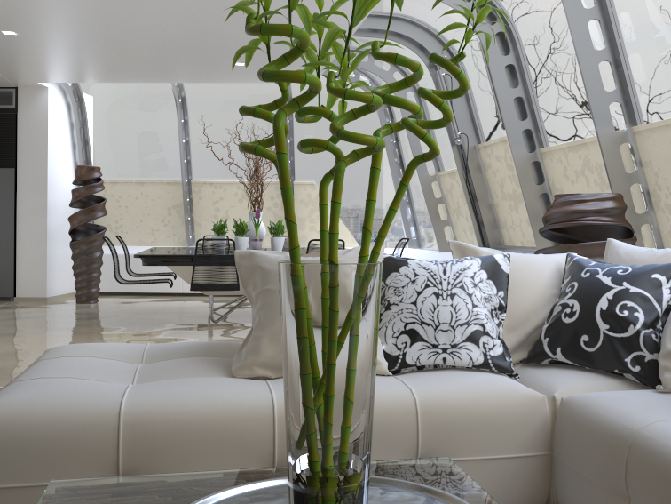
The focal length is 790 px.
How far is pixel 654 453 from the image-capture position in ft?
6.68

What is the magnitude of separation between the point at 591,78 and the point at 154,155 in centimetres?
794

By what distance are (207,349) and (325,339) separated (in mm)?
2068

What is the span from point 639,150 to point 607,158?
8.9 inches

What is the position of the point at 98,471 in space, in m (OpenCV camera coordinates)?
(-0.69, 0.64, 2.37)

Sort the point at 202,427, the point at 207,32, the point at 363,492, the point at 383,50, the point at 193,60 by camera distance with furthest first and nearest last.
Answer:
the point at 383,50 → the point at 193,60 → the point at 207,32 → the point at 202,427 → the point at 363,492

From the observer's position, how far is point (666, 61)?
193 inches

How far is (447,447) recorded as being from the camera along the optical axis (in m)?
2.54

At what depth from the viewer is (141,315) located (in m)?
9.25

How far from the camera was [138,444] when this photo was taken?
93.9 inches

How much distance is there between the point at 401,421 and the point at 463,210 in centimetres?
706

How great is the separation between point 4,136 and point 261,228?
14.0 feet

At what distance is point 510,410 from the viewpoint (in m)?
2.59

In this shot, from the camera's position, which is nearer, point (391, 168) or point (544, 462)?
point (544, 462)

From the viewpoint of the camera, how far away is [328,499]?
1459 millimetres

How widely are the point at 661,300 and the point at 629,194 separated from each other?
285cm

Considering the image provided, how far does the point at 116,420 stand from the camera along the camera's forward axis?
2391 millimetres

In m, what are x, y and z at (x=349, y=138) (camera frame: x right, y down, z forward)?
(0.02, -0.20, 1.35)

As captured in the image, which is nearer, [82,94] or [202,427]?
[202,427]

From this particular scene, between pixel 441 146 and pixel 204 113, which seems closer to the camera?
pixel 441 146

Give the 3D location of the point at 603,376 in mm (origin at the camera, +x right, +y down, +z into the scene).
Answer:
(958, 445, 2785)

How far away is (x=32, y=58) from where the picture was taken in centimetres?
899

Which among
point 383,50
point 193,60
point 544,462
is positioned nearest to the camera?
point 544,462
